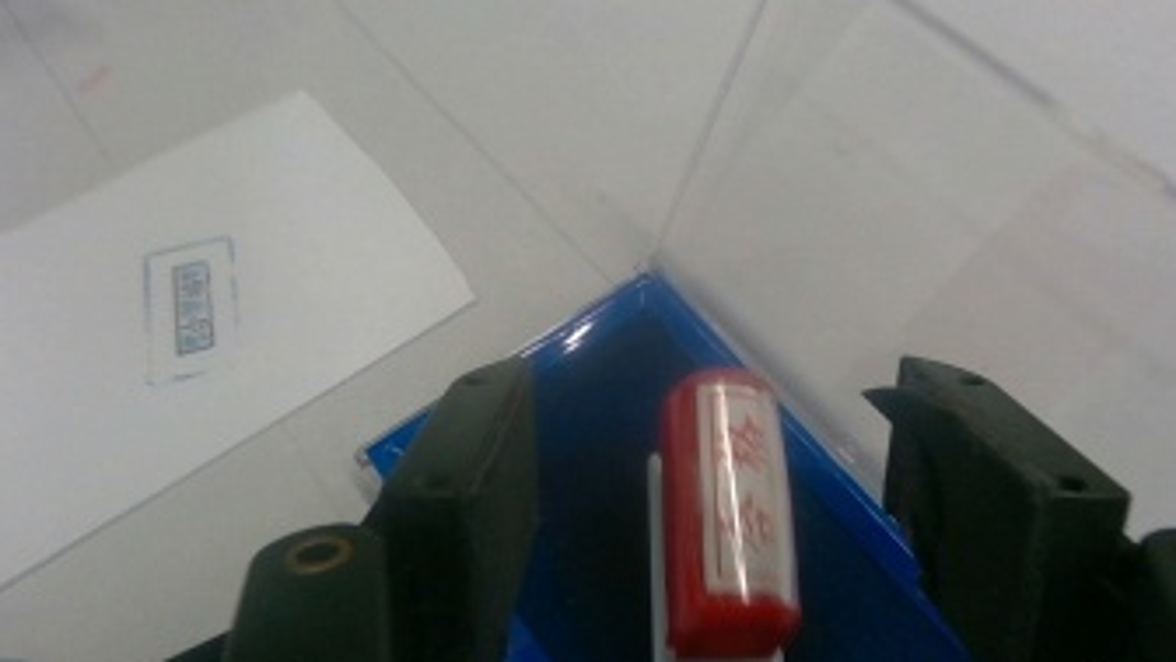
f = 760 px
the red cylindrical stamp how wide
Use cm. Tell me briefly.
2.2 cm or so.
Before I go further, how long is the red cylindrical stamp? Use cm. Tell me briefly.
Maybe 5.4 cm.
